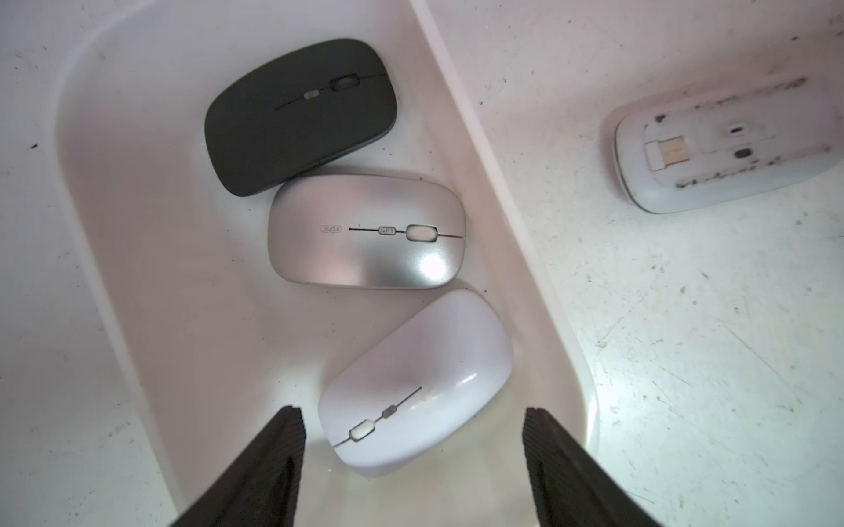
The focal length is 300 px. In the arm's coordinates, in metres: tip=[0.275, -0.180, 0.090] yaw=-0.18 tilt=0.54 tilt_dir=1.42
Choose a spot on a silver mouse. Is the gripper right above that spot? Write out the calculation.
Silver mouse: pixel (365, 232)
Where the gripper would land: (426, 371)
Error right in the image: about -0.030 m
Error up in the image: about 0.067 m
Image right, in the arm's axes = (cos(yaw), sin(yaw)) = (cos(-0.18), sin(-0.18)) = (0.984, -0.179)
Image up, in the arm's axes = (-sin(yaw), cos(yaw)) = (0.179, 0.984)
Move = error right * image right + error up * image up = -0.030 * (0.984, -0.179) + 0.067 * (0.179, 0.984) = (-0.018, 0.071) m
Target = tip + move = (0.275, -0.180) + (-0.018, 0.071) = (0.257, -0.109) m
Length of the move = sqrt((-0.018)^2 + 0.071^2) = 0.073 m
Lined up (within 0.02 m)? 0.073 >= 0.02, so no
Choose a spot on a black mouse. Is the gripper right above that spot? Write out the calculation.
Black mouse: pixel (301, 114)
Where the gripper would land: (426, 371)
Error right in the image: about -0.066 m
Error up in the image: about 0.127 m
Image right, in the arm's axes = (cos(yaw), sin(yaw)) = (cos(-0.18), sin(-0.18)) = (0.984, -0.179)
Image up, in the arm's axes = (-sin(yaw), cos(yaw)) = (0.179, 0.984)
Move = error right * image right + error up * image up = -0.066 * (0.984, -0.179) + 0.127 * (0.179, 0.984) = (-0.042, 0.137) m
Target = tip + move = (0.275, -0.180) + (-0.042, 0.137) = (0.233, -0.043) m
Length of the move = sqrt((-0.042)^2 + 0.137^2) = 0.143 m
Lined up (within 0.02 m)? 0.143 >= 0.02, so no
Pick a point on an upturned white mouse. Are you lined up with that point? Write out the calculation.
Upturned white mouse: pixel (731, 150)
Where the gripper would land: (426, 371)
Error right in the image: about 0.156 m
Error up in the image: about 0.104 m
Image right, in the arm's axes = (cos(yaw), sin(yaw)) = (cos(-0.18), sin(-0.18)) = (0.984, -0.179)
Image up, in the arm's axes = (-sin(yaw), cos(yaw)) = (0.179, 0.984)
Move = error right * image right + error up * image up = 0.156 * (0.984, -0.179) + 0.104 * (0.179, 0.984) = (0.172, 0.074) m
Target = tip + move = (0.275, -0.180) + (0.172, 0.074) = (0.447, -0.106) m
Length of the move = sqrt(0.172^2 + 0.074^2) = 0.187 m
Lined up (within 0.02 m)? 0.187 >= 0.02, so no
